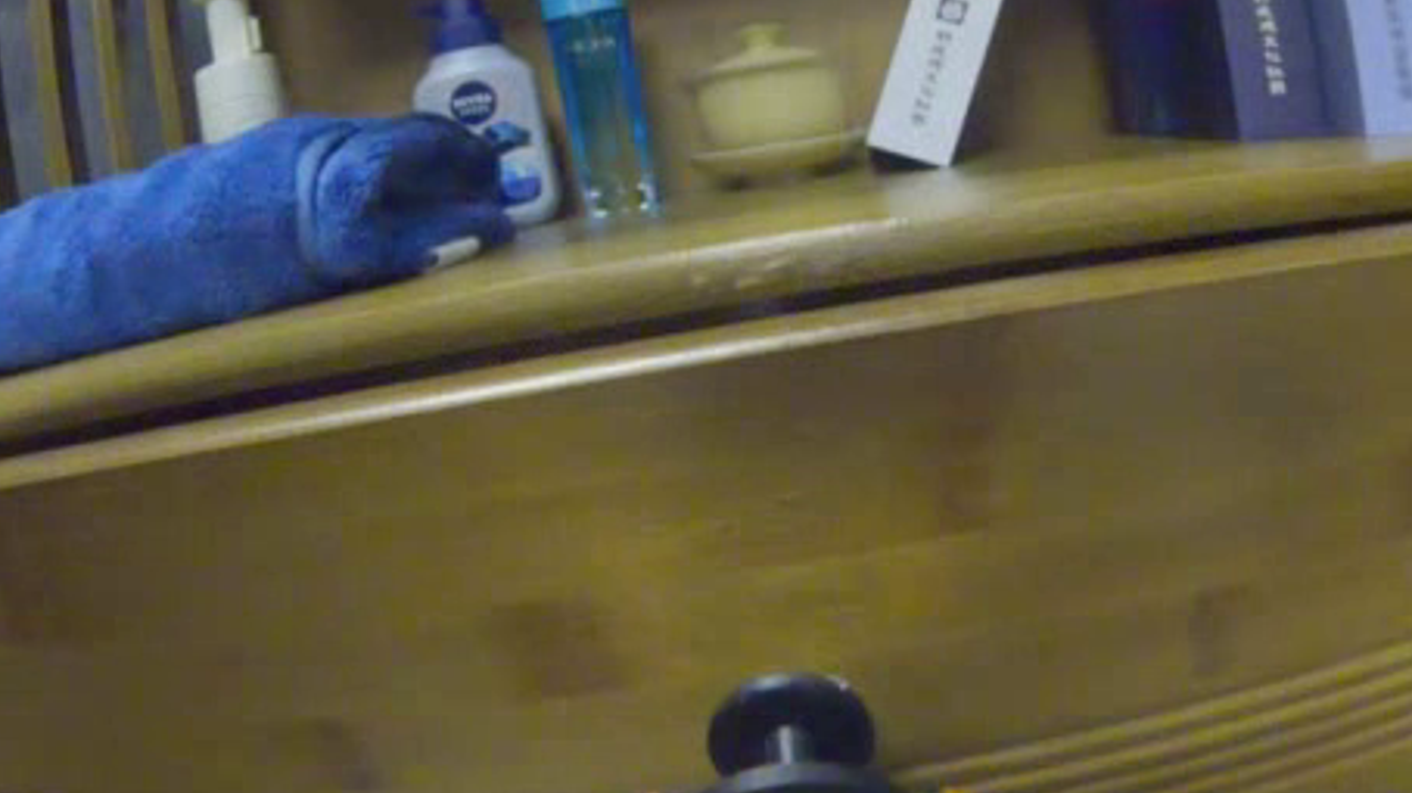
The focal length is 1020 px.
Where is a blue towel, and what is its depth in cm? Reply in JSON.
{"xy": [312, 209], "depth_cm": 24.3}
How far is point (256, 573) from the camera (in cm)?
14.6
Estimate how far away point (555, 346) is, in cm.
20.1
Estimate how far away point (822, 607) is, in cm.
15.7
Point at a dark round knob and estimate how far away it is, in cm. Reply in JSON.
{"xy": [797, 713], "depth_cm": 15.8}
